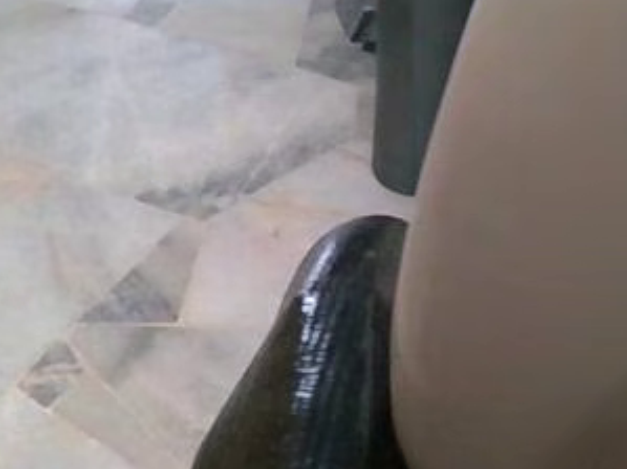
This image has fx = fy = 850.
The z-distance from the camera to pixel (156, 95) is 48 in.
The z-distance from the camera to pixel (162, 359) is 37 in.
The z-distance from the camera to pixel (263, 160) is 45 in.
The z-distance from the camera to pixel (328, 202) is 43 in.
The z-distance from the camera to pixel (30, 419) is 35 in.
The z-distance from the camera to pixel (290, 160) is 45 in.
